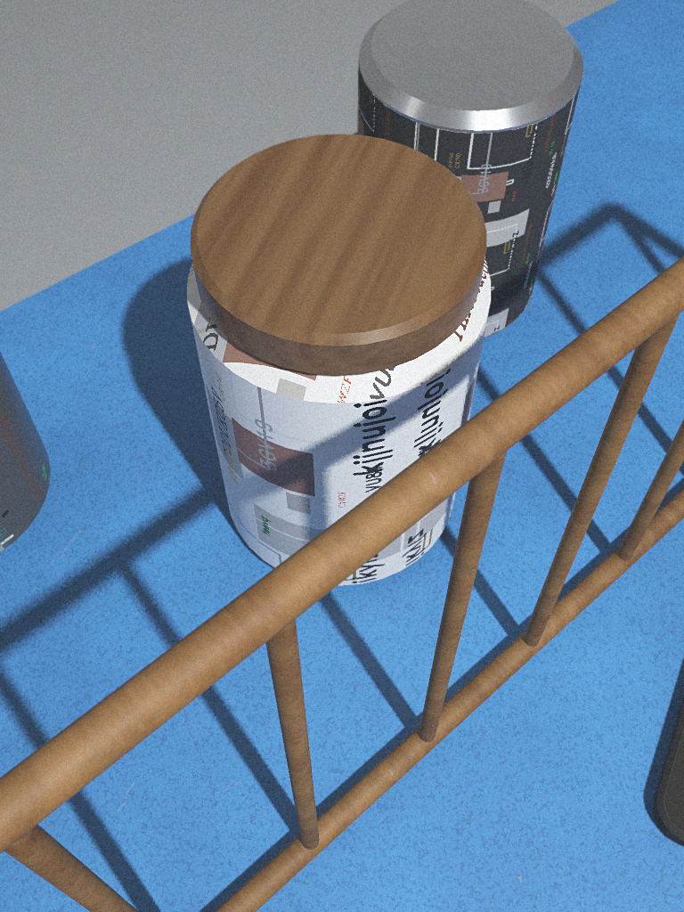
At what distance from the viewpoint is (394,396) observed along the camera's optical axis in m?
0.239

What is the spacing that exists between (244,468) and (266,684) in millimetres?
75

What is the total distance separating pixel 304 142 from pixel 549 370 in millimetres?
131

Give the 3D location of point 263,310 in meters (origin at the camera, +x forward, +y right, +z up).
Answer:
(0.228, -0.019, 0.034)

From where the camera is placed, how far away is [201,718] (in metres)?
0.305

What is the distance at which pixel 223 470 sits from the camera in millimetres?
308

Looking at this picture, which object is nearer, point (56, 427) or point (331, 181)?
point (331, 181)

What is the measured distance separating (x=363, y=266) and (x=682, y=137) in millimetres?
291

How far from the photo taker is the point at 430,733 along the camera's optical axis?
0.284 m

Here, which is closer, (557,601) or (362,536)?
(362,536)

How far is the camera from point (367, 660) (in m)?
0.315

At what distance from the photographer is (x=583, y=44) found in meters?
0.499

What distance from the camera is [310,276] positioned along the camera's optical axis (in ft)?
0.768

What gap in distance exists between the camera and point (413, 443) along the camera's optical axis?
262 mm

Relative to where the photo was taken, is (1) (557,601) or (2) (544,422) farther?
(2) (544,422)

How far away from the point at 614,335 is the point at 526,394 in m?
0.021

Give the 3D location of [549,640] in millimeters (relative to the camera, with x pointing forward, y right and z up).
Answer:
(312, 67, -60)
